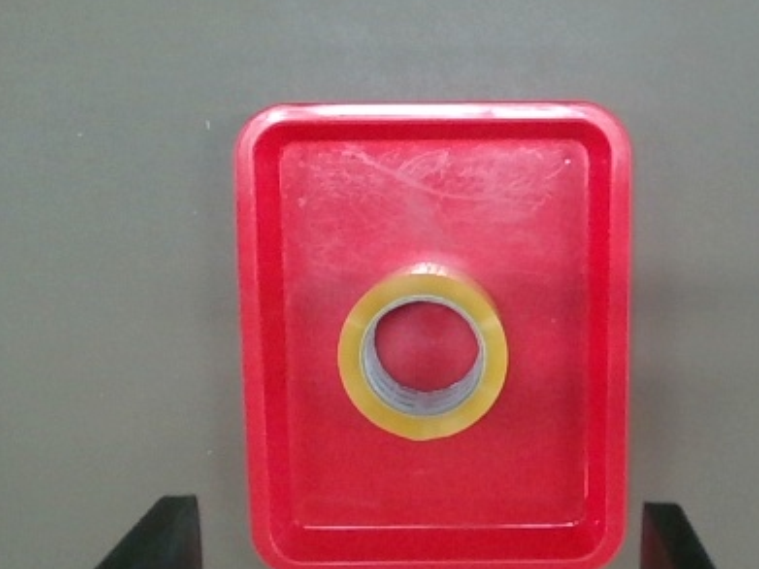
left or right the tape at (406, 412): left
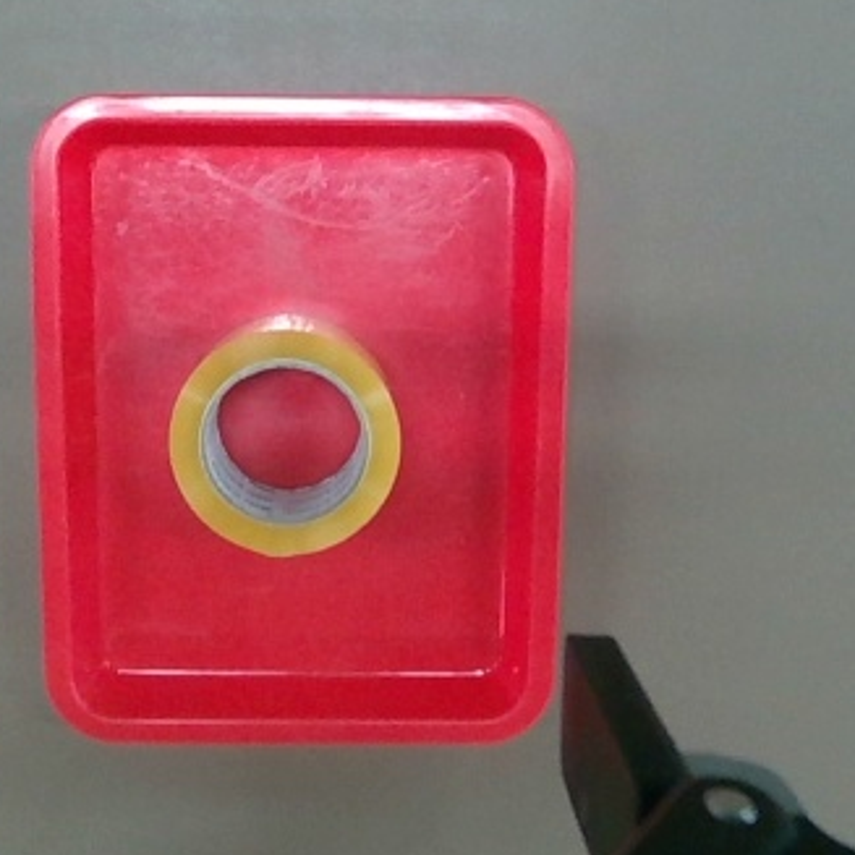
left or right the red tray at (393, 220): right
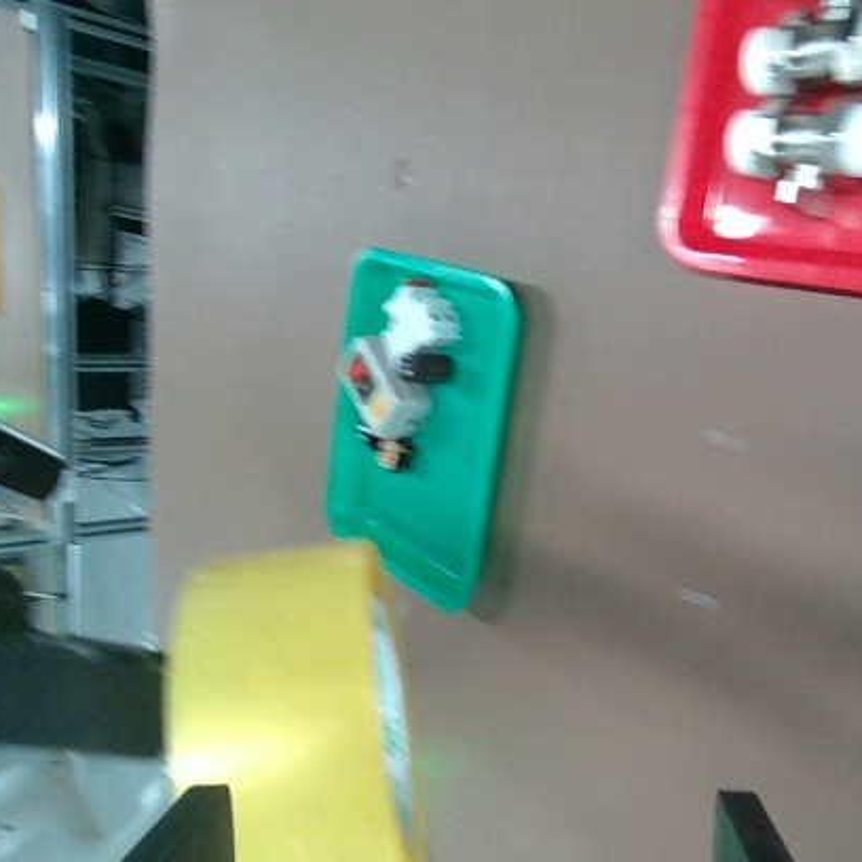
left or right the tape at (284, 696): left
